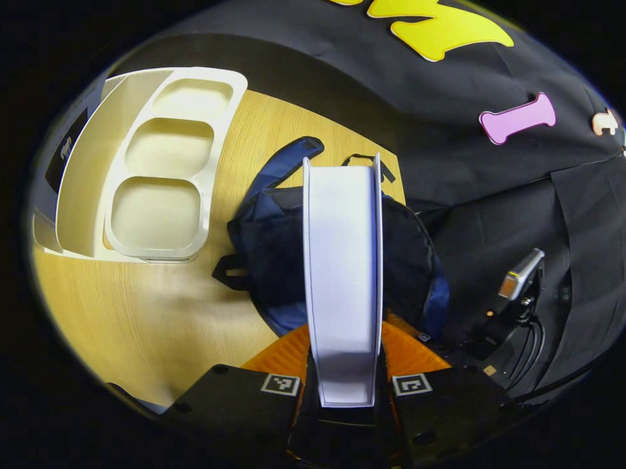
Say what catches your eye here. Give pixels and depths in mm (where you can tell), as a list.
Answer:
- book [342,274]: 99 mm
- schoolbag [273,260]: 317 mm
- table [149,325]
- white bookshelf [152,163]

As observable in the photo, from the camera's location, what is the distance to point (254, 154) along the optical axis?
36.6 cm

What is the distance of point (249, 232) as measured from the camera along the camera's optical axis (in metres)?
0.294

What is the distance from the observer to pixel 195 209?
0.577 feet

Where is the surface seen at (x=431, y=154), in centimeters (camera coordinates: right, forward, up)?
(39.4, 57.8, 32.0)

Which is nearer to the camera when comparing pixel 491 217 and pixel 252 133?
pixel 252 133

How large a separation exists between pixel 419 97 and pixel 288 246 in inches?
19.14

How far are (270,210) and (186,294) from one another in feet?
0.664

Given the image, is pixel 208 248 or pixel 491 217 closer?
pixel 208 248

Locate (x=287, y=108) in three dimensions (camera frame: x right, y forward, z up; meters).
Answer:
(-0.081, 0.434, 0.361)

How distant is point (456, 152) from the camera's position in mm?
527

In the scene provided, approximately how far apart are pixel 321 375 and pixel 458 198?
100.8 cm

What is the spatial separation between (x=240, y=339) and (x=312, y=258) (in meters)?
0.291

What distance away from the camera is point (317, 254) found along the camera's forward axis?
0.329 ft

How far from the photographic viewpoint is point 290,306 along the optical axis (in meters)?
0.329

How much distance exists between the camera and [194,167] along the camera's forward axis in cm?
16.8

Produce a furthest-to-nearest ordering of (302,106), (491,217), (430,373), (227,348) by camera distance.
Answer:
(491,217), (302,106), (227,348), (430,373)

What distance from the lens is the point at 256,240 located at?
0.984ft
